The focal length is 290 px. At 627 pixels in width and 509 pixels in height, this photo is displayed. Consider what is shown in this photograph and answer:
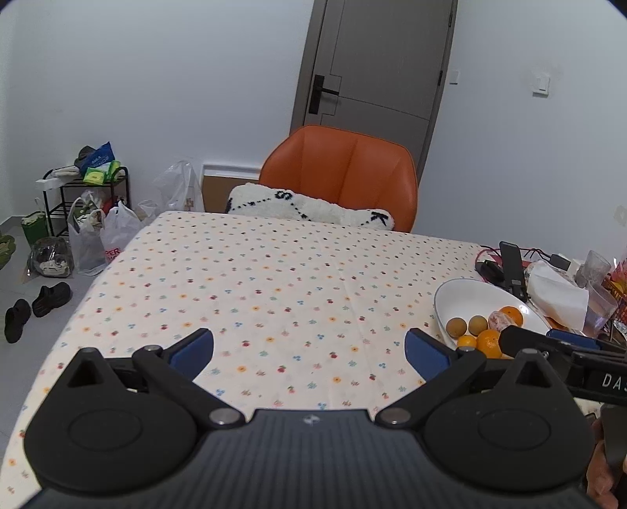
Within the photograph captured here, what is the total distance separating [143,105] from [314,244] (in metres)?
1.61

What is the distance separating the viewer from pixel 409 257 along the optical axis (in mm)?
511

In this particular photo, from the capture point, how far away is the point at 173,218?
1.615ft

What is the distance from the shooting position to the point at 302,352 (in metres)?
0.29

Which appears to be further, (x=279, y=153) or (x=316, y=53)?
(x=316, y=53)

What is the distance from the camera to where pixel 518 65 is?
2.781 feet

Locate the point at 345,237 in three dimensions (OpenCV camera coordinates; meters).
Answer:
(0.065, -0.044, 0.536)

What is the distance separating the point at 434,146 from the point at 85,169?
2181 mm

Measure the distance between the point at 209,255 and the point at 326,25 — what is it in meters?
1.58

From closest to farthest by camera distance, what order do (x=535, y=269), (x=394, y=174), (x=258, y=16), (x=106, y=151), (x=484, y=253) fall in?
1. (x=535, y=269)
2. (x=484, y=253)
3. (x=394, y=174)
4. (x=258, y=16)
5. (x=106, y=151)

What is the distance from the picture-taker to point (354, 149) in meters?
0.86

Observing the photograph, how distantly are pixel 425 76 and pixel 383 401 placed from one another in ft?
6.15

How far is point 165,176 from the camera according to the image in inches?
53.88

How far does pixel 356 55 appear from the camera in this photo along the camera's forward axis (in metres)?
1.36

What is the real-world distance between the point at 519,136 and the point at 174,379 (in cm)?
141.0

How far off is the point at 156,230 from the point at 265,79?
1370mm

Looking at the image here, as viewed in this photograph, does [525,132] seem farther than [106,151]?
No

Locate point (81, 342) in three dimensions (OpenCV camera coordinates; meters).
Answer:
(-0.237, 0.084, 0.224)

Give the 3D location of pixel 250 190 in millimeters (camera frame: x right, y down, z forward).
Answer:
(-176, -207, 823)

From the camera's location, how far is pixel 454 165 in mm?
1436

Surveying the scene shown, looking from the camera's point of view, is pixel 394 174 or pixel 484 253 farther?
pixel 394 174

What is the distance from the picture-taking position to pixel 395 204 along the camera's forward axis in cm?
78.8

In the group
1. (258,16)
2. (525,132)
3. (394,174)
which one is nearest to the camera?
(394,174)
